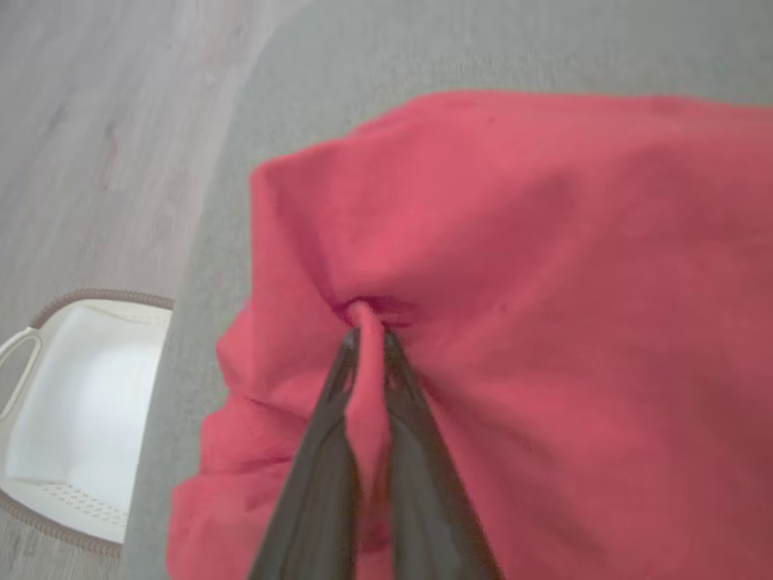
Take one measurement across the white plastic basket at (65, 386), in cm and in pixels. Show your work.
True size ≈ 24.4 cm
Edges: (36, 527), (86, 291)
Apparent size = √((86 − 36)² + (527 − 291)²) = 241 px
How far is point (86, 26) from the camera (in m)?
1.011
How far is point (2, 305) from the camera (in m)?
0.685
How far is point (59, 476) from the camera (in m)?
0.430
